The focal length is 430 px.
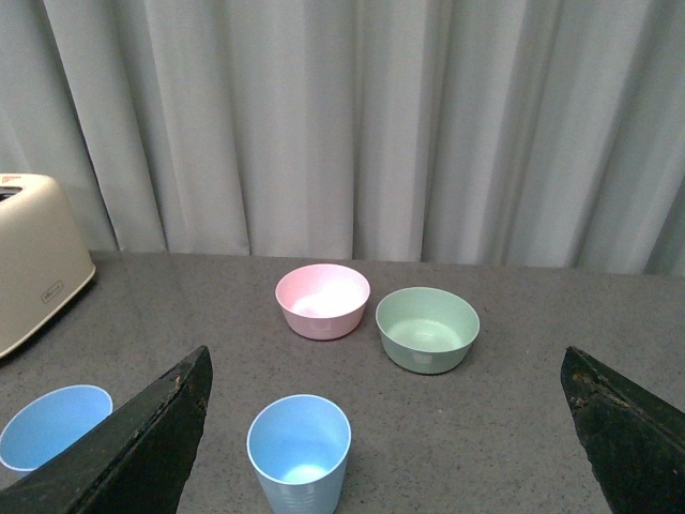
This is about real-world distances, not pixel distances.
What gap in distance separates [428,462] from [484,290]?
0.311m

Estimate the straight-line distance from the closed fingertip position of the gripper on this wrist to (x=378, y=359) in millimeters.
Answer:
415

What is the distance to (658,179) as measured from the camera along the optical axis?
0.622m

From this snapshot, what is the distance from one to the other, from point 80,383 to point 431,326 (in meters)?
0.418

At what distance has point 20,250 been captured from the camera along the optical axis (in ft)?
1.652

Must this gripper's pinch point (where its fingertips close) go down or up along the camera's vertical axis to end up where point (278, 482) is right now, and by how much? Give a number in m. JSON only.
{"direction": "down", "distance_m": 0.128}

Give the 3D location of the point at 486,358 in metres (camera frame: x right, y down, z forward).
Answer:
(0.171, 0.114, 0.506)

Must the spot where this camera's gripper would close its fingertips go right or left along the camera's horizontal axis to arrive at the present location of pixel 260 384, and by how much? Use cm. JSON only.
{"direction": "left", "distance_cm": 9.9}

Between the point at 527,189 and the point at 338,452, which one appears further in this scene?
the point at 527,189

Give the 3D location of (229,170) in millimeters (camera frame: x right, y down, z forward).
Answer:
(-172, -139, 646)

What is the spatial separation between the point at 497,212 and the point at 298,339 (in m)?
0.373

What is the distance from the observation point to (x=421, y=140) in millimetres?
602

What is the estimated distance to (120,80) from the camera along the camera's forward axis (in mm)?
577

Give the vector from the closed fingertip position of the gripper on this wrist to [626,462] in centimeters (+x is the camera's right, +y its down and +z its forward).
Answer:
(4.6, 1.5, -2.1)

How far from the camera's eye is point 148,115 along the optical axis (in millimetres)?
616

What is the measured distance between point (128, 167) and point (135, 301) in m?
0.201

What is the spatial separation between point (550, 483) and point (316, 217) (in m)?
0.461

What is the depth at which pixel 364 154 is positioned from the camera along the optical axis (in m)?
0.647

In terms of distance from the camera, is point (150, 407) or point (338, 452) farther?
point (338, 452)

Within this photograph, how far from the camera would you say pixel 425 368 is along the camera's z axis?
470 millimetres

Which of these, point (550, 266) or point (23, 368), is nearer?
point (23, 368)

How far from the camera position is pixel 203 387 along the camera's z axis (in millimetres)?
94

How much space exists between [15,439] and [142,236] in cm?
43.0

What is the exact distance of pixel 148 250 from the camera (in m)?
0.730

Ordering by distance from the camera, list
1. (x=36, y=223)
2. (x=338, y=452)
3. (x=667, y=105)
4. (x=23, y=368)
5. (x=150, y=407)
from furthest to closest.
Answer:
(x=667, y=105), (x=36, y=223), (x=23, y=368), (x=338, y=452), (x=150, y=407)

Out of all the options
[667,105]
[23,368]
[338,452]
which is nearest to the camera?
[338,452]

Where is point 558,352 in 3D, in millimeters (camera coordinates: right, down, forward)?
(261, 110, 515)
